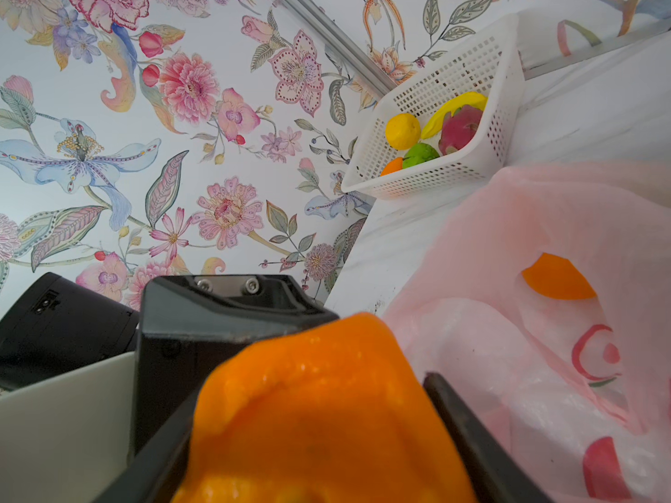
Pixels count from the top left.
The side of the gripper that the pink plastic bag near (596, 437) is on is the right.
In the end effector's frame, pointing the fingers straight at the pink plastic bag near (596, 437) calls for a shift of 22.8 cm right and 17.7 cm down.
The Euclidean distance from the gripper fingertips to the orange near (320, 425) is 2.7 cm.
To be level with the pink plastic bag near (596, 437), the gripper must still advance 9.2 cm.
